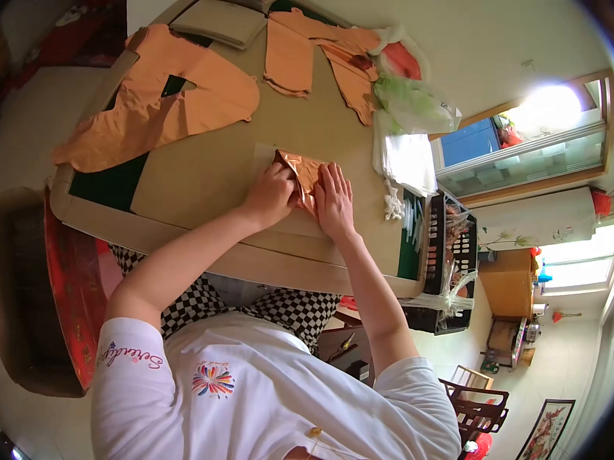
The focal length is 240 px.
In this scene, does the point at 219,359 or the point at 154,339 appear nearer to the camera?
the point at 154,339

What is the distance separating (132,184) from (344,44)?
2.434 ft

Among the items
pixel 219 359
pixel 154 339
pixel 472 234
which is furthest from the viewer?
pixel 472 234

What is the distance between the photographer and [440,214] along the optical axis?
667 millimetres

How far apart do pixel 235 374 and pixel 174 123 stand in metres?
0.410

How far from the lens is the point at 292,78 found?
19.06 inches

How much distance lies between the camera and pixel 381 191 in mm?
566

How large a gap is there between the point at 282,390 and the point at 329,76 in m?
0.680

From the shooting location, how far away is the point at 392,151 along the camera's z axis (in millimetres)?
590

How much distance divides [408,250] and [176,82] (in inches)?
27.05

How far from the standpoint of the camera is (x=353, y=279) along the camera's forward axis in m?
0.429

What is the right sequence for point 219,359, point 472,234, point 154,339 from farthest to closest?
point 472,234 → point 219,359 → point 154,339

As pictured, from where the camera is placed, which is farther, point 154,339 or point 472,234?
point 472,234

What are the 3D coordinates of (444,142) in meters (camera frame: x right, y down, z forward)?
(1.626, -1.009, 2.294)

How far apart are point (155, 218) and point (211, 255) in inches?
4.13

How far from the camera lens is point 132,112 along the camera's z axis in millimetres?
299

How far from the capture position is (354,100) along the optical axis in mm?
565

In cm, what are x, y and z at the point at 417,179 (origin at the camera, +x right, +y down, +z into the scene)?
(31.8, -14.3, 61.8)

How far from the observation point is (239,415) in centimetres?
17.9

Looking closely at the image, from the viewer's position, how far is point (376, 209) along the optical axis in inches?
21.69

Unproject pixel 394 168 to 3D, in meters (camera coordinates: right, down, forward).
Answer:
(0.236, -0.164, 0.586)

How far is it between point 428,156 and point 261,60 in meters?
0.564
